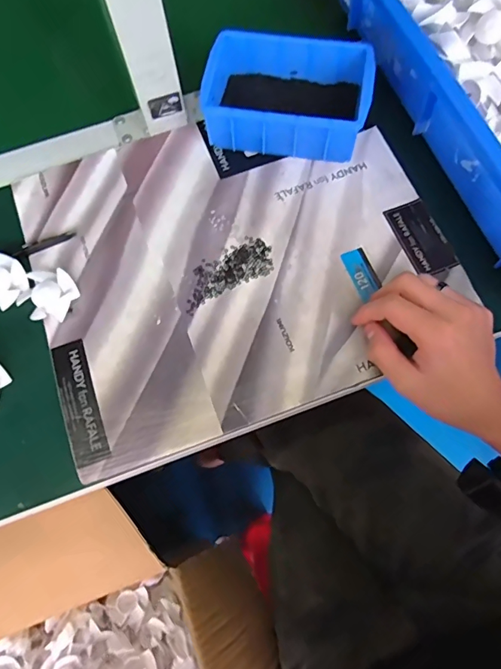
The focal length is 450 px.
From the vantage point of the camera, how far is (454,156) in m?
0.391

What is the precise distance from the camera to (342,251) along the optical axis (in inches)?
15.60

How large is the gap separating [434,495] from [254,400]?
23.7cm

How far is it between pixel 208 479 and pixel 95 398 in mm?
722

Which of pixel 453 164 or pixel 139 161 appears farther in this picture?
pixel 139 161

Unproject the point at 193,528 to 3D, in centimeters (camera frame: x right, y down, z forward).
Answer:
(-12.4, 42.0, 98.1)

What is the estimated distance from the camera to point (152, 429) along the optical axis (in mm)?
347

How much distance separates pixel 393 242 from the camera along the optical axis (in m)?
0.399

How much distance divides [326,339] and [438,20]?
0.282 meters

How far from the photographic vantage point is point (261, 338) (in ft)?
1.223

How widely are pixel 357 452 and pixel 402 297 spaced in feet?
0.655

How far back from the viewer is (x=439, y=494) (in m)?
0.457

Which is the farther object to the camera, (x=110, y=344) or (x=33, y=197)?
(x=33, y=197)

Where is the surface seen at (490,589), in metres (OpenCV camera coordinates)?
(0.217, 0.231, 0.409)

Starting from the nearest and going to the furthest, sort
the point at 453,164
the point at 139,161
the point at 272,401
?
the point at 272,401 → the point at 453,164 → the point at 139,161

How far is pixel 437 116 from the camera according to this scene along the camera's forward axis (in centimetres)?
38.9

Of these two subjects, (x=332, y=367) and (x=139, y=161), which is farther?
(x=139, y=161)

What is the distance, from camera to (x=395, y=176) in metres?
0.418

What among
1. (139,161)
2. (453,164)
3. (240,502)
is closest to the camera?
(453,164)

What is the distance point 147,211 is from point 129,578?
0.398 metres

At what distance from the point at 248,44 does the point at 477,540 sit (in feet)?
1.710

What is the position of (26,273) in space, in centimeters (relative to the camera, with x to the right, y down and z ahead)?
(-19.2, -5.2, 38.8)

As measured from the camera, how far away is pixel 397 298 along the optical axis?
32.7cm
